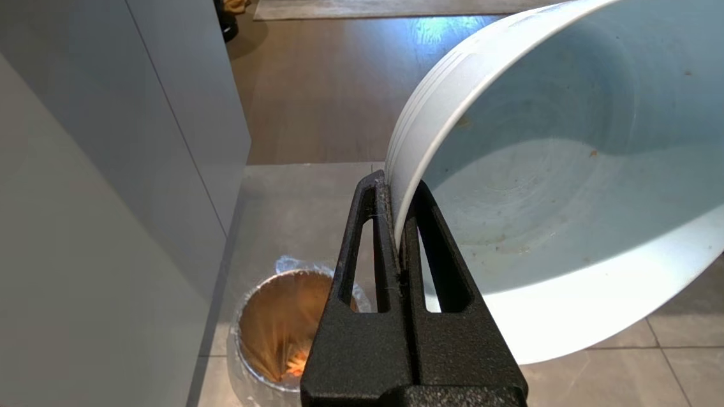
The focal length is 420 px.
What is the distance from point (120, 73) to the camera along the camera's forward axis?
53.7cm

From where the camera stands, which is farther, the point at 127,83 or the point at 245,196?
the point at 245,196

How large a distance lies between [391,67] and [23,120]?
140.5cm

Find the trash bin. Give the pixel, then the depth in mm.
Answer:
[284,328], 745 mm

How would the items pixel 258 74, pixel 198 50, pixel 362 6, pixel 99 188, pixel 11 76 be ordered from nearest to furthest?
pixel 11 76, pixel 99 188, pixel 198 50, pixel 258 74, pixel 362 6

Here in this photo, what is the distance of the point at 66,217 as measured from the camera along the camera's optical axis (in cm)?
43.5

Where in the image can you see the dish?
[584,182]

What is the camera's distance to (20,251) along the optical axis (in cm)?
37.5

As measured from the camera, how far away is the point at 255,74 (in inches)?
63.37

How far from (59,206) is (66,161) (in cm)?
4.9

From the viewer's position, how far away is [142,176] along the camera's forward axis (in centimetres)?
59.1

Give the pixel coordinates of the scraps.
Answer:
(296,365)

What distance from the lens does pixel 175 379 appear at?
0.685 metres

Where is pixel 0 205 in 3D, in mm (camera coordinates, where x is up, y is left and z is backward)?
(-1, 316, -354)

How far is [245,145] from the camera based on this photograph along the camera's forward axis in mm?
1126

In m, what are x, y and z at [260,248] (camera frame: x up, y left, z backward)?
(-0.115, 0.260, -1.057)

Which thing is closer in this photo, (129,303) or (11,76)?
(11,76)

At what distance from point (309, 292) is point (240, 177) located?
491mm

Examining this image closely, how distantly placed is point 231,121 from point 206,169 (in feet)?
0.693

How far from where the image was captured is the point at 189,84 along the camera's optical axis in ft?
2.516
